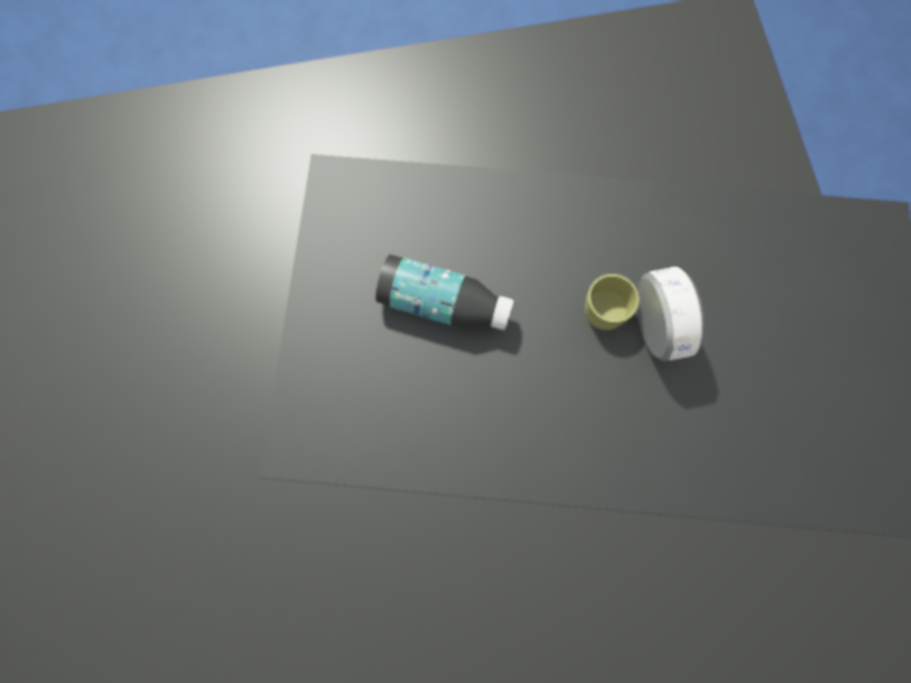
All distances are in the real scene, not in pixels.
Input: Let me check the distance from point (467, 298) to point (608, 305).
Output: Approximately 15.0 cm.
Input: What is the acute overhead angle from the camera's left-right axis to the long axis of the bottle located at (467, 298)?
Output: Approximately 17 deg.
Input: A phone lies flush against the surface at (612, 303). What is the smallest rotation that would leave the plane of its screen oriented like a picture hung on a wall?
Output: Approximately 90 deg.
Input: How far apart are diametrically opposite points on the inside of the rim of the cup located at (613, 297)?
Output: Approximately 4.5 cm.
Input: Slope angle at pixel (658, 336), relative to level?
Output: Approximately 90 deg.
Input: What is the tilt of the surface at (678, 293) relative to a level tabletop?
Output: Approximately 10 deg.
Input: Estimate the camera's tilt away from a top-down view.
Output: Approximately 15 deg.
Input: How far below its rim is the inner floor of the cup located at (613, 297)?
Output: Approximately 3.5 cm.
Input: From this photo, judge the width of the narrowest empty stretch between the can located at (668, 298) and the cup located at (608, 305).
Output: Approximately 0.5 cm.
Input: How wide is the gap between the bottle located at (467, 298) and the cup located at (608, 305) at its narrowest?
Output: Approximately 7.2 cm.
